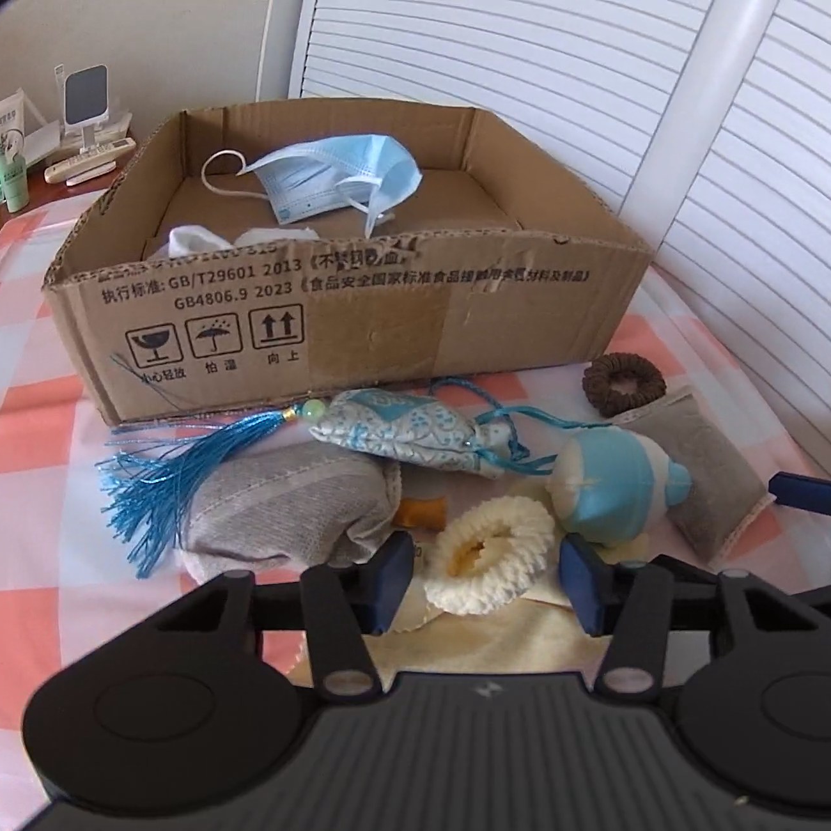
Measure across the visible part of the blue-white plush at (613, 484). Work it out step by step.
Actual size ≈ 4.5 cm
Opposite edges: (573, 437), (649, 527)
Size in pixels = √((649 − 573)² + (527 − 437)²) = 118 px
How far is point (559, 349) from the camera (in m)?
0.233
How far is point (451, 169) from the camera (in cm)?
37.3
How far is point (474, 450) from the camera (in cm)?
17.8
